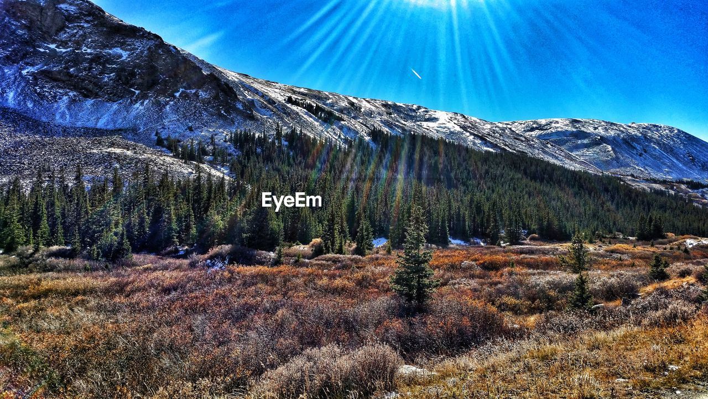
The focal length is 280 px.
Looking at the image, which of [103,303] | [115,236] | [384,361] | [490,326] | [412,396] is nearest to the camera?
[412,396]

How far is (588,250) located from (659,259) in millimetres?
6889

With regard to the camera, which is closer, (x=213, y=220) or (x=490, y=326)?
(x=490, y=326)

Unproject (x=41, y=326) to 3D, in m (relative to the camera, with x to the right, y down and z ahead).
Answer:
(-11.44, 4.64, 10.17)

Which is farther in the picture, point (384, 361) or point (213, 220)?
point (213, 220)

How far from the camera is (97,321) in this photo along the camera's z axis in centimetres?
1079

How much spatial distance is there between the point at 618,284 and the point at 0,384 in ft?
85.4

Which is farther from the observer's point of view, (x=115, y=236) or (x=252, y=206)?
(x=252, y=206)

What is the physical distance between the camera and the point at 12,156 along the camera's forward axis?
7144 cm

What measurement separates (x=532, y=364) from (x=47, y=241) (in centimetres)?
5936

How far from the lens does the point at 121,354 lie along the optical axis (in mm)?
7863

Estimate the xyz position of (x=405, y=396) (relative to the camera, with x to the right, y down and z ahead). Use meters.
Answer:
(1.02, 3.92, 5.54)

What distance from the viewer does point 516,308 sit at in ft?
46.3

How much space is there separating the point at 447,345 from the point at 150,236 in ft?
172

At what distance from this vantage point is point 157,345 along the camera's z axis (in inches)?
332

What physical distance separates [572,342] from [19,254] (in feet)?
140

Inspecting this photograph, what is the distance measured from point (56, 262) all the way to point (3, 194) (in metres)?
50.4

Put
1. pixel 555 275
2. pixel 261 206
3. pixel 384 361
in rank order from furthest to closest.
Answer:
1. pixel 261 206
2. pixel 555 275
3. pixel 384 361

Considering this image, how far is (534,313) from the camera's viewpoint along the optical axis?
13.5 metres

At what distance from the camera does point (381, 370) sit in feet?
21.8

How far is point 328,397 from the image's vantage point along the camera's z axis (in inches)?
234

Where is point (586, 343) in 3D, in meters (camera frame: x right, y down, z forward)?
(6.12, 3.78, 7.32)

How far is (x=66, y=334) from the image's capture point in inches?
373
